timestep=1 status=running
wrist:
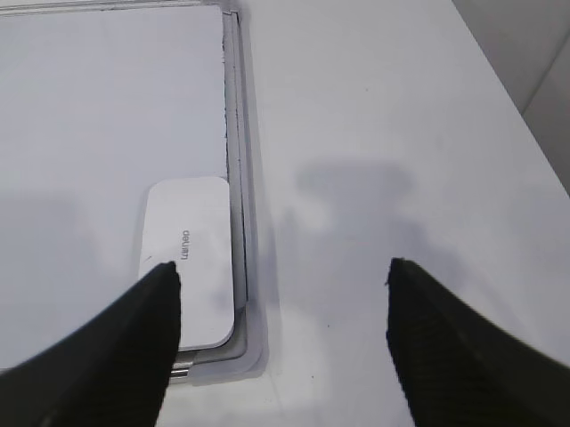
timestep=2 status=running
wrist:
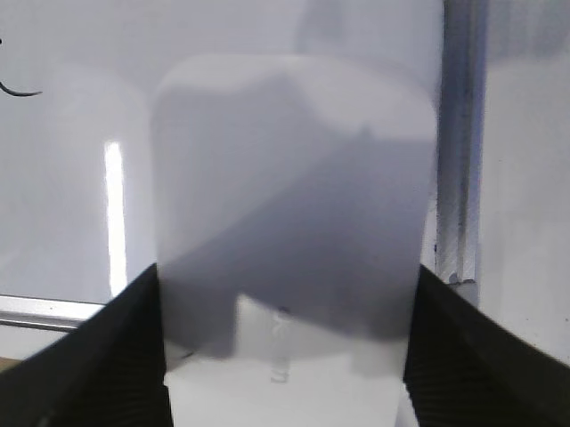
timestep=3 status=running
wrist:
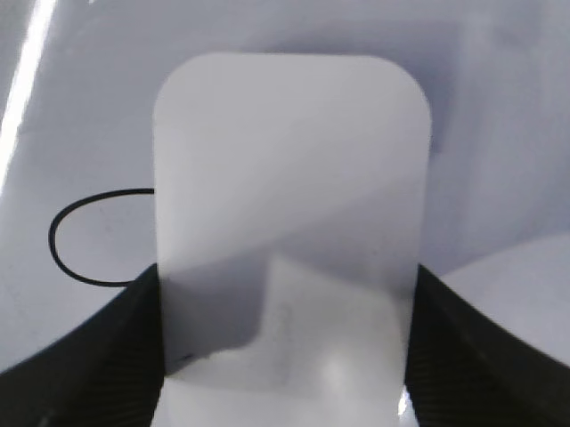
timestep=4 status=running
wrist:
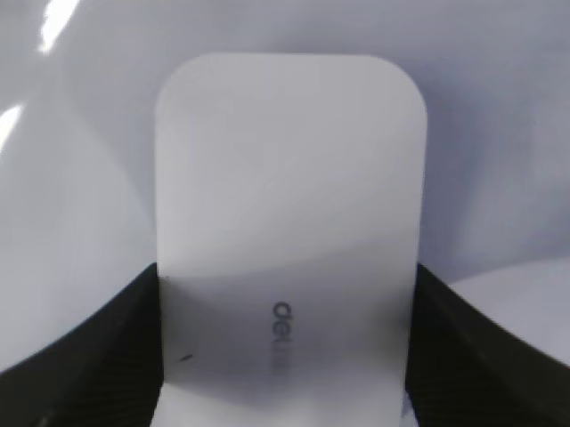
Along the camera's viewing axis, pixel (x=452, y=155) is 5 inches out.
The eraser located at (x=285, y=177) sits 4 inches from the camera.
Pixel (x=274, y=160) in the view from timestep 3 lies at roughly 4 inches from the camera.
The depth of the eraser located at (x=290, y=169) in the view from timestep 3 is 4 inches.
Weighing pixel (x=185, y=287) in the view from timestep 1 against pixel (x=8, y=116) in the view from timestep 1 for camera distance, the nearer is pixel (x=185, y=287) in the view from timestep 1.
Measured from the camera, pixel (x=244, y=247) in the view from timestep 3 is 4 inches away.
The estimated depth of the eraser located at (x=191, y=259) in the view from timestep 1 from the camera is 11 inches.
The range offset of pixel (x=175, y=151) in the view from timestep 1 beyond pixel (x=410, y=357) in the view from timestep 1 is 11 inches.
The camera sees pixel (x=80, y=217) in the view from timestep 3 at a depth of 6 inches.
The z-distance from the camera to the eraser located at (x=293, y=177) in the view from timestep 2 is 4 inches.
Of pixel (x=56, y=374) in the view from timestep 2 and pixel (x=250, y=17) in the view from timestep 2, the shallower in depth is pixel (x=56, y=374) in the view from timestep 2.
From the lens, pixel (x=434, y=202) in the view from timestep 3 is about 5 inches away.
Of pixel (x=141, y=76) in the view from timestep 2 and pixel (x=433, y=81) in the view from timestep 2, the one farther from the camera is pixel (x=141, y=76) in the view from timestep 2.
